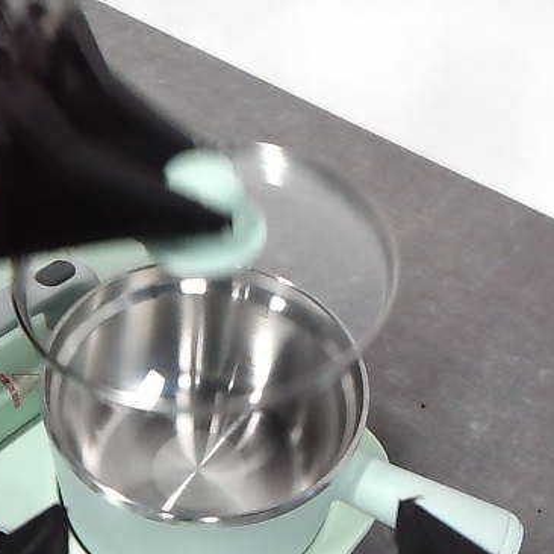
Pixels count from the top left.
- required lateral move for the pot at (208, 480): Left.
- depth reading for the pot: 38 cm.
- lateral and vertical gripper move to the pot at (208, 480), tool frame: Left 1 cm / down 13 cm.
